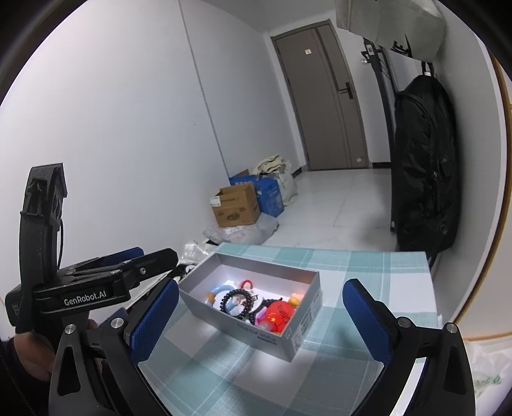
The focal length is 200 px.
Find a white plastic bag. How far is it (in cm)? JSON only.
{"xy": [255, 234], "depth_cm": 120.4}
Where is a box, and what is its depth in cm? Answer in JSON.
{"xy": [235, 205], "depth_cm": 121.8}
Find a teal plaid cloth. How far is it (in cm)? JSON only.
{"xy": [201, 372], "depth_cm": 18.5}
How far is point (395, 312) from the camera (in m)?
0.188
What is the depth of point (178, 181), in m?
1.113
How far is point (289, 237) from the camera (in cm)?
124.9
